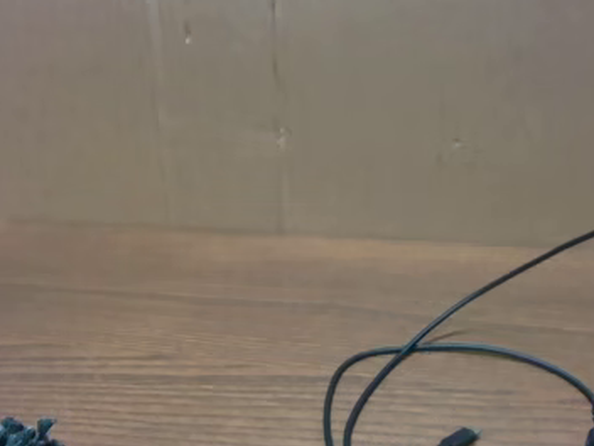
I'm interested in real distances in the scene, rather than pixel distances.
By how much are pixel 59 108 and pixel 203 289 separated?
0.31m

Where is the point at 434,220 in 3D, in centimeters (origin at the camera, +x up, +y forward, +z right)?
(0.2, 61.4, 15.6)

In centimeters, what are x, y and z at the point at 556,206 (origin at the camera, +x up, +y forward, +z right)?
(1.7, 57.7, 27.8)

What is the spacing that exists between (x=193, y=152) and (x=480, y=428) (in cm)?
44.7

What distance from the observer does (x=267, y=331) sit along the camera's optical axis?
46.5cm

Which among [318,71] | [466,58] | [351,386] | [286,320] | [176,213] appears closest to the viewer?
[351,386]

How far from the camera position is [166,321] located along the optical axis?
1.599 feet

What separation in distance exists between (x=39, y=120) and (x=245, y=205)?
10.88 inches

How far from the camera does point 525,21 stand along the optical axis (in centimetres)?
52.6

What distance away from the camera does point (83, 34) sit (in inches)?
25.06

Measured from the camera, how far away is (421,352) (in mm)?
428

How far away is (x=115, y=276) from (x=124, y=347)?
141 millimetres

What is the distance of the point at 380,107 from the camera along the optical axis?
0.59 m

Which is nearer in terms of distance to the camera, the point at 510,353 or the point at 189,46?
the point at 510,353

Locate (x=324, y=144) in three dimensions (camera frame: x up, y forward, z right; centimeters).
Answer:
(8.7, 61.4, 3.2)

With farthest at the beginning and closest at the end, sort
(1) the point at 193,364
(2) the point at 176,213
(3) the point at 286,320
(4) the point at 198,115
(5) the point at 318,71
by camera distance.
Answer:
(2) the point at 176,213, (4) the point at 198,115, (5) the point at 318,71, (3) the point at 286,320, (1) the point at 193,364

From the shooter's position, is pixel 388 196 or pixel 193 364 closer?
pixel 193 364

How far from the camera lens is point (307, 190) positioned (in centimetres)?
63.8

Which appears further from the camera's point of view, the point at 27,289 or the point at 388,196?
the point at 388,196

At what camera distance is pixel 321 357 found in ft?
1.40

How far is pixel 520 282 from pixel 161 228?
1.400 ft

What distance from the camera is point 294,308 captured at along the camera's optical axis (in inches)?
19.63

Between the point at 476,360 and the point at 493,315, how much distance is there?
7.4 cm
